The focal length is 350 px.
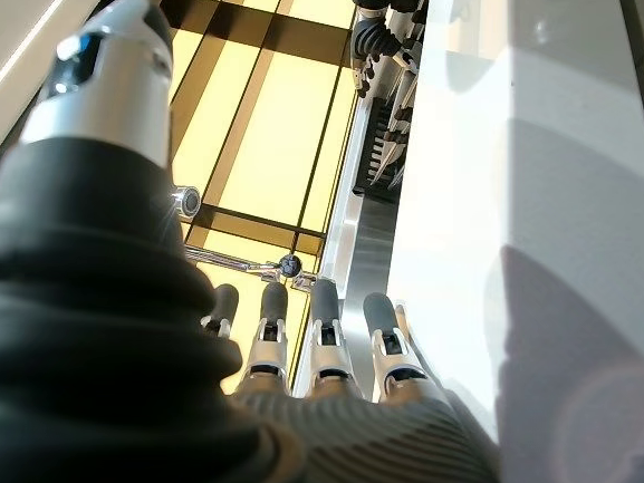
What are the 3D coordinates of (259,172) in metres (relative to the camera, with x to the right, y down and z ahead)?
(-0.148, -0.164, 0.802)

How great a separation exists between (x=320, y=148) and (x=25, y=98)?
2.264ft

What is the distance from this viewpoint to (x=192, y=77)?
2.949 ft

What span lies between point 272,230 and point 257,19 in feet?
2.054

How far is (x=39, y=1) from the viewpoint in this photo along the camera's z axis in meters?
0.702

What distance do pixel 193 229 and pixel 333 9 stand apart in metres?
0.715

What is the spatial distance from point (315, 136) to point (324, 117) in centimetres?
6.6

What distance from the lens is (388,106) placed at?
69.5 cm

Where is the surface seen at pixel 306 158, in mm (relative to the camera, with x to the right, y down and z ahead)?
(-38, -201, 833)

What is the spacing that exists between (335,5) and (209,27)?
36.5 cm

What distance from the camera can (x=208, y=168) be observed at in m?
0.787

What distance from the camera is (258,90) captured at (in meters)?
0.894

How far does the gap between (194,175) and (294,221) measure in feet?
0.844

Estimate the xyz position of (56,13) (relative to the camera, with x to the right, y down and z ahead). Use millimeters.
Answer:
(-621, -534, 744)

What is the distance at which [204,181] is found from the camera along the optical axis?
77.4 cm

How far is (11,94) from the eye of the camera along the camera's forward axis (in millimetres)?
695

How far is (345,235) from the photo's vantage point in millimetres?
617

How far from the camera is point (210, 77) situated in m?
0.907
